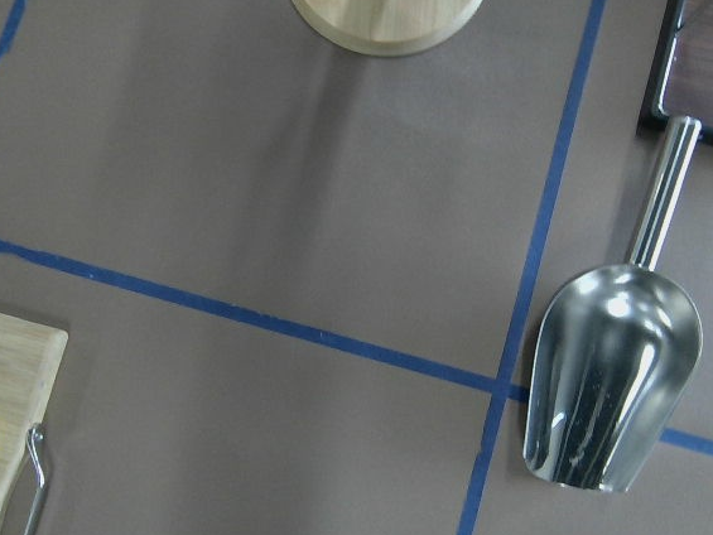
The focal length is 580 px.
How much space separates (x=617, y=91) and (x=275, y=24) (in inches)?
9.80

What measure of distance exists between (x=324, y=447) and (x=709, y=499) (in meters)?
0.258

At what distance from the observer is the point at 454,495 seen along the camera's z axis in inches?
15.06

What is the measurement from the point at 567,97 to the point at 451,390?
222 millimetres

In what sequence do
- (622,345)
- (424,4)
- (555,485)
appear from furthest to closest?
(424,4) → (555,485) → (622,345)

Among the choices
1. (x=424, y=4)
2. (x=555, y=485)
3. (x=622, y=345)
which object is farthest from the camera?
(x=424, y=4)

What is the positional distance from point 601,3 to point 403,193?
20.3cm

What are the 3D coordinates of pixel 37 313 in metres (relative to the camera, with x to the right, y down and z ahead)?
(-0.217, 0.031, 0.394)

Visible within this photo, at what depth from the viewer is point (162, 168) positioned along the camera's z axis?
407mm

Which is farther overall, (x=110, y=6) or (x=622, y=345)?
(x=110, y=6)

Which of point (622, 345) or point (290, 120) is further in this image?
point (290, 120)

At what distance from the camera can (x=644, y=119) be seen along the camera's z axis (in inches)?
16.22

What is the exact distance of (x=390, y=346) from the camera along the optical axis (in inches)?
15.52

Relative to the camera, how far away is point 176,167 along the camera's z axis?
0.408 metres

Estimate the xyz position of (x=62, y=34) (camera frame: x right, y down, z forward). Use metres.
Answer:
(-0.211, -0.167, 0.419)

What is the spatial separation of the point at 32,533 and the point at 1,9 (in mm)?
365

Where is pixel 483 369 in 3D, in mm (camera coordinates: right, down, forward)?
(86, 69, 393)

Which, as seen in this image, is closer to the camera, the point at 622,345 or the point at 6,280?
the point at 622,345

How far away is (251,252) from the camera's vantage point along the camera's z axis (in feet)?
1.315

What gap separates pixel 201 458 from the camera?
0.383m

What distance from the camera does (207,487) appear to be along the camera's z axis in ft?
1.250

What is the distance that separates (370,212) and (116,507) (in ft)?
0.849

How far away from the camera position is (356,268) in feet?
1.314
